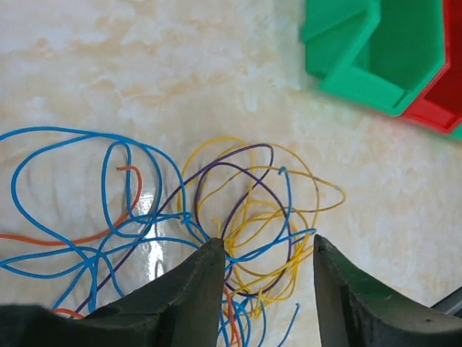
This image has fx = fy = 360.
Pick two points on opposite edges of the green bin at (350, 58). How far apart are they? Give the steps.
Physical size ~ 13.3 cm
Opposite edges: (306, 48), (444, 48)
Apparent size = 444 - 306 = 138 px
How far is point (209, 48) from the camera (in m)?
0.262
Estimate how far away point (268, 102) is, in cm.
29.5
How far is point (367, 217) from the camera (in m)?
0.376
